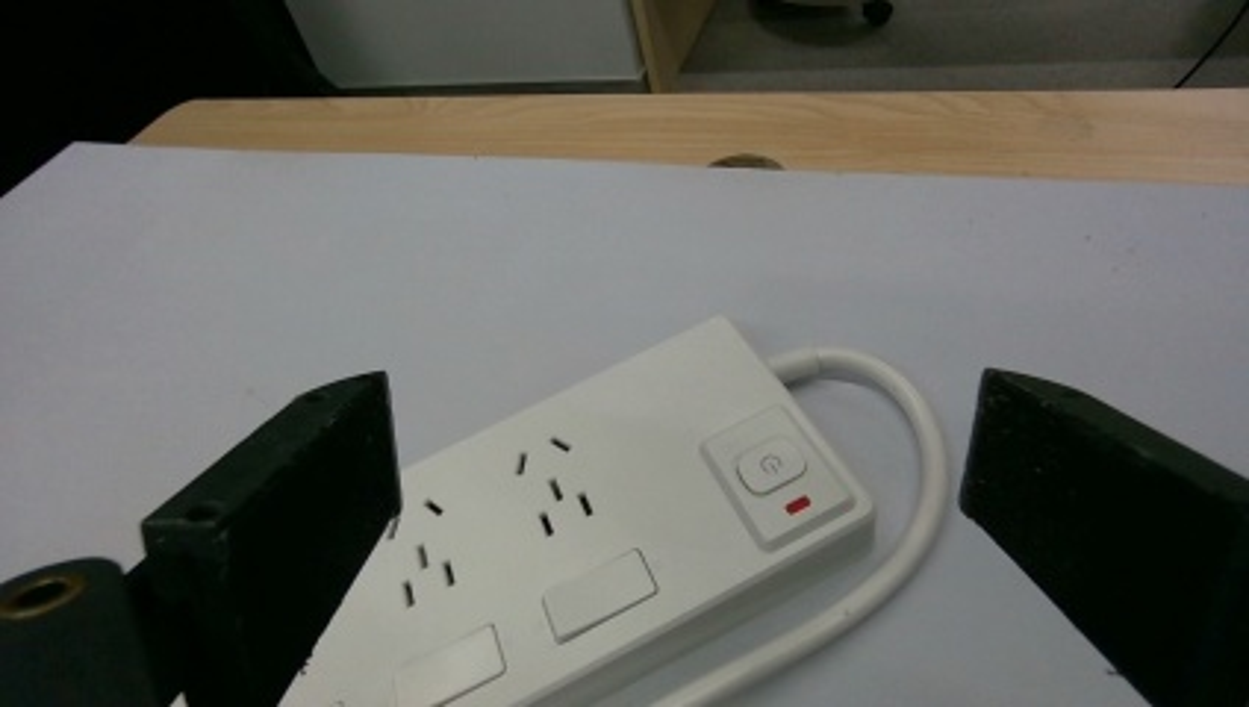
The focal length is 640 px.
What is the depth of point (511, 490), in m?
0.196
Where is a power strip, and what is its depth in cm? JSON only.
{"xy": [614, 522], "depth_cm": 18.2}
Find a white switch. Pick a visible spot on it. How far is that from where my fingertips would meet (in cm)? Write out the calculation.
Where the fingertips would meet: at (674, 390), depth ≈ 11.2 cm
White switch: at (590, 596), depth ≈ 17.0 cm
Ahead = object depth - fingertip depth = 17.0 - 11.2 = 5.8 cm
Right of the fingertips ≈ -1.8 cm
Down from the fingertips ≈ 5.8 cm
Distance = sqrt(ahead^2 + right^2 + down^2) = sqrt(5.8^2 + (-1.8)^2 + 5.8^2) = 8.4 cm
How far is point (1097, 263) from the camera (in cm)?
22.8
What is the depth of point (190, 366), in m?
0.308
